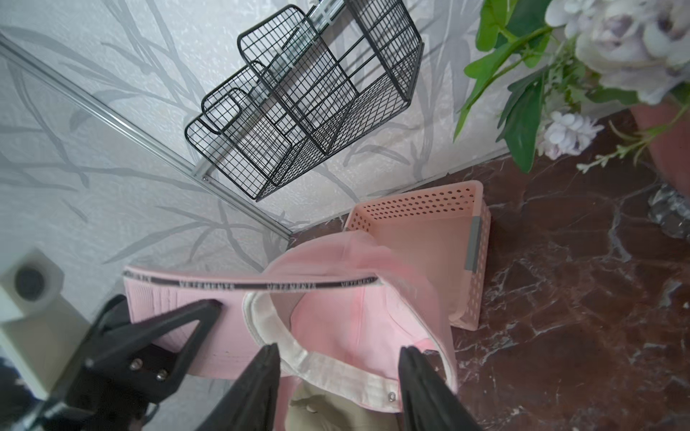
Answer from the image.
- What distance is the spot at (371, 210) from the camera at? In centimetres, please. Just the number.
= 58
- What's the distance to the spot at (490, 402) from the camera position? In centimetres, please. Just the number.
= 31
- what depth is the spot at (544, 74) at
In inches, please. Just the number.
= 7
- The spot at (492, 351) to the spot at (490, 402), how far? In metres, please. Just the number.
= 0.06
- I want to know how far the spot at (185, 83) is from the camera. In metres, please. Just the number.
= 0.57
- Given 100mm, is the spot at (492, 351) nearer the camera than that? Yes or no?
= No.
